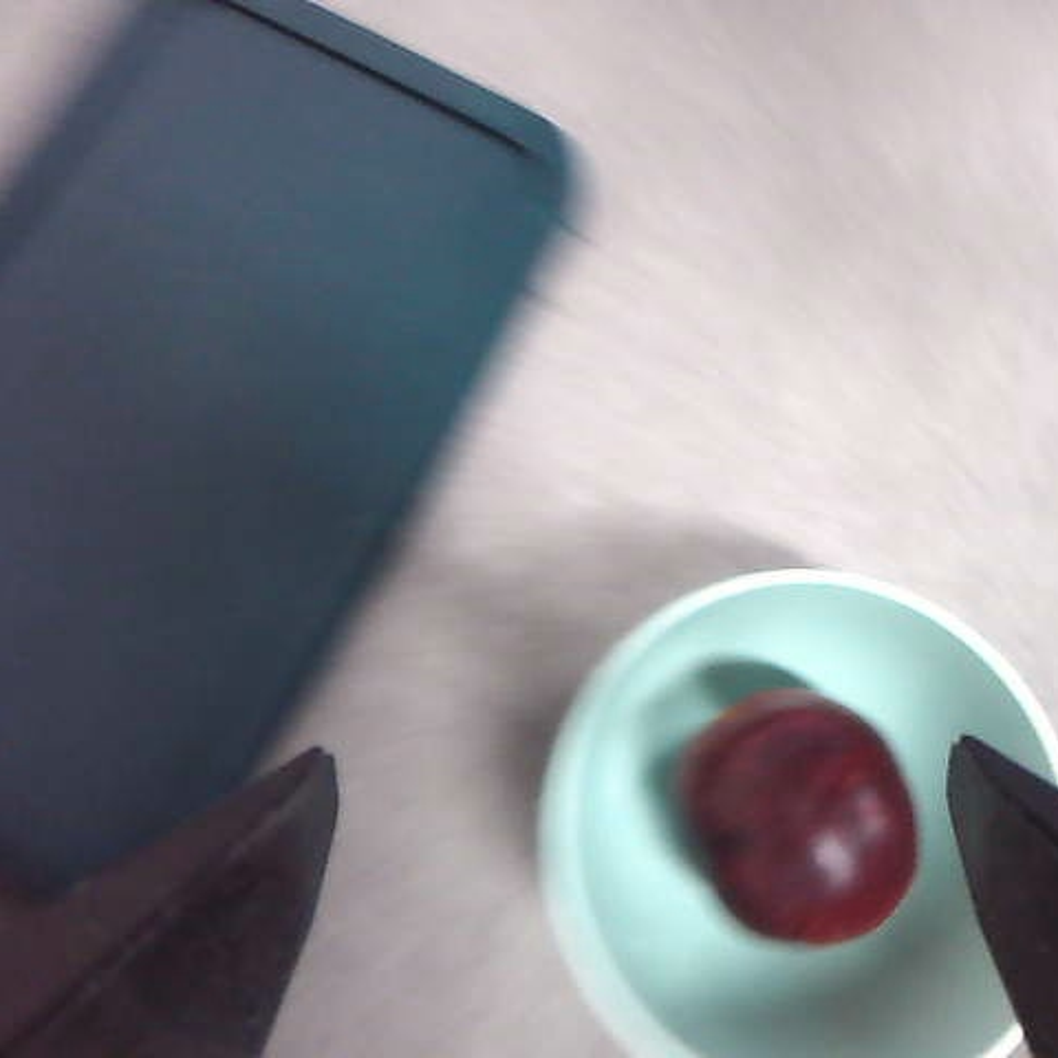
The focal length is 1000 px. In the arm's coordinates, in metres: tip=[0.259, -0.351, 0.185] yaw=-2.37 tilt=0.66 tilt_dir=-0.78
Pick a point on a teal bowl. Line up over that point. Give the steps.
Teal bowl: at (677, 979)
Going straight down, the gripper lands at: (663, 808)
Offset right in the picture ~ 0.003 m
Offset up in the picture ~ -0.041 m
Picture right, in the arm's axes = (cos(yaw), sin(yaw)) = (cos(-2.37), sin(-2.37)) = (-0.717, -0.697)
Picture up, in the arm's axes = (-sin(yaw), cos(yaw)) = (0.697, -0.717)
Move = offset right * picture right + offset up * picture up = 0.003 * (-0.717, -0.697) + (-0.041) * (0.697, -0.717) = (-0.031, 0.027) m
Target = tip + move = (0.259, -0.351) + (-0.031, 0.027) = (0.228, -0.324) m
Length of the move = sqrt((-0.031)**2 + 0.027**2) = 0.041 m
Lined up to begin with (within 0.02 m)? 0.041 >= 0.02, so no
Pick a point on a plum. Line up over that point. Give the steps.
Plum: at (794, 799)
Going straight down, the gripper lands at: (663, 808)
Offset right in the picture ~ 0.030 m
Offset up in the picture ~ 0.001 m
Picture right, in the arm's axes = (cos(yaw), sin(yaw)) = (cos(-2.37), sin(-2.37)) = (-0.717, -0.697)
Picture up, in the arm's axes = (-sin(yaw), cos(yaw)) = (0.697, -0.717)
Move = offset right * picture right + offset up * picture up = 0.030 * (-0.717, -0.697) + 0.001 * (0.697, -0.717) = (-0.021, -0.022) m
Target = tip + move = (0.259, -0.351) + (-0.021, -0.022) = (0.238, -0.373) m
Length of the move = sqrt((-0.021)**2 + (-0.022)**2) = 0.030 m
Lined up to begin with (within 0.02 m)? 0.030 >= 0.02, so no
